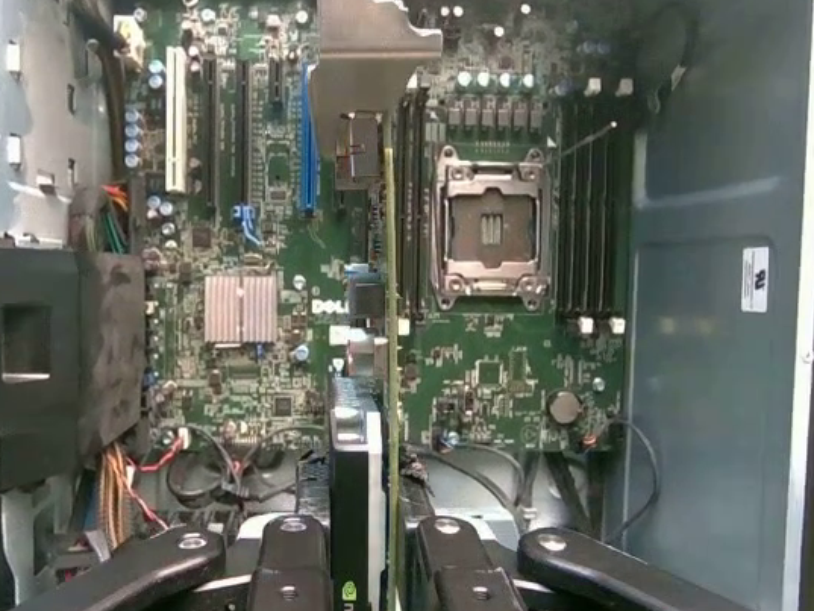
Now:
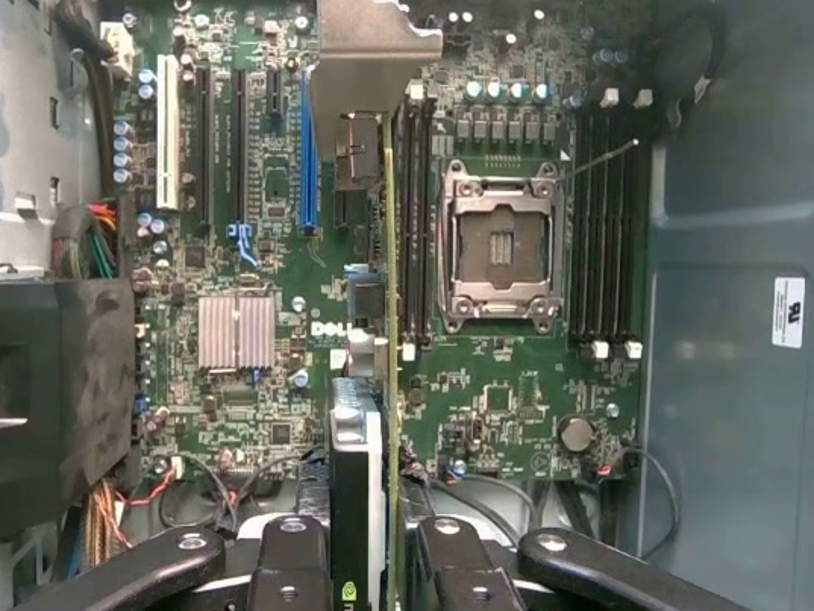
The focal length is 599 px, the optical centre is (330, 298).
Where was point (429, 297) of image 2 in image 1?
[423, 276]
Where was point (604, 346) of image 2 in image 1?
[589, 322]
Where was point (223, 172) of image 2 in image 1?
[228, 157]
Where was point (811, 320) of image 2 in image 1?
[775, 285]
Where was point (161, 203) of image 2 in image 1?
[170, 186]
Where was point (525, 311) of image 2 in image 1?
[514, 289]
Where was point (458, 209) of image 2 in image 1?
[450, 193]
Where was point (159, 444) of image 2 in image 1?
[167, 417]
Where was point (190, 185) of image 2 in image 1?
[196, 170]
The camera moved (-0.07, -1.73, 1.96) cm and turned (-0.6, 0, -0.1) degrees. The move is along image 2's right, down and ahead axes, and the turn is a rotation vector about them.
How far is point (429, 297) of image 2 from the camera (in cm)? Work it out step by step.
Match in image 1: (423, 276)
Lens distortion: small
Corrected for the turn = (423, 276) rotated by (0.6, 0, 0.1) degrees = (423, 270)
Parallax in y = 270 − 297 = -27 px
Pixels from centre = 270 − 298 = -28 px
Depth = (focal length × move down − pixels from centre × move ahead) / parallax = (599 × (-1.73) − (-28) × 1.96) / (-27) = (-1036.27 − (-54.88)) / (-27) = -981.39 / (-27) = 36.3 cm
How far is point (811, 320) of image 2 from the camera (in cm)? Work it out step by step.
Match in image 1: (775, 285)
Lens distortion: small
Corrected for the turn = (775, 285) rotated by (0.6, 0, 0.1) degrees = (775, 279)
Parallax in y = 279 − 320 = -41 px
Pixels from centre = 279 − 298 = -19 px
Depth = (focal length × move down − pixels from centre × move ahead) / parallax = (599 × (-1.73) − (-19) × 1.96) / (-41) = (-1036.27 − (-37.24)) / (-41) = -999.03 / (-41) = 24.4 cm
